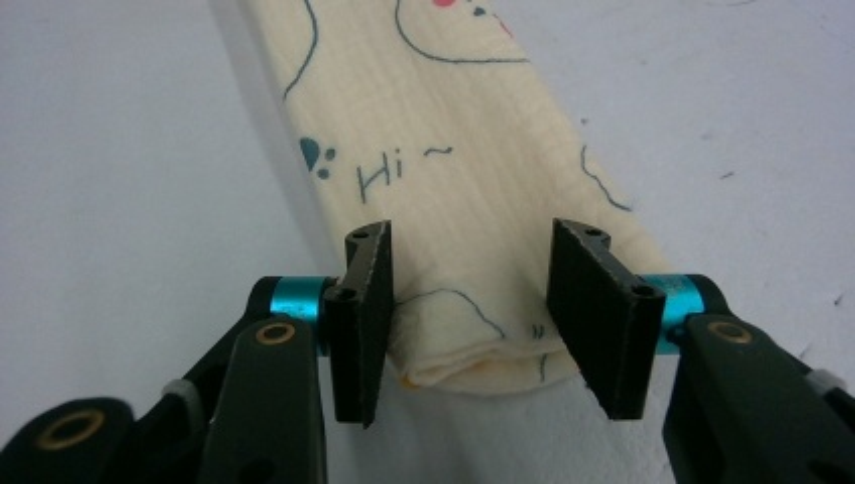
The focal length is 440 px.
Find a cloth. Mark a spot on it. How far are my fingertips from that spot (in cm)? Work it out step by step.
Where the fingertips would meet: at (461, 267), depth ≈ 11.2 cm
Cloth: at (444, 152), depth ≈ 11.8 cm
Ahead = object depth - fingertip depth = 11.8 - 11.2 = 0.6 cm
Right of the fingertips ≈ -0.4 cm
Down from the fingertips ≈ -3.1 cm
Total distance = √(ahead² + right² + down²) = √(0.6² + (-0.4)² + (-3.1)²) = 3.2 cm
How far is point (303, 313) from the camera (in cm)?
7.5
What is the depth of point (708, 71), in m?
0.147
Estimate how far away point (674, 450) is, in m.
0.065
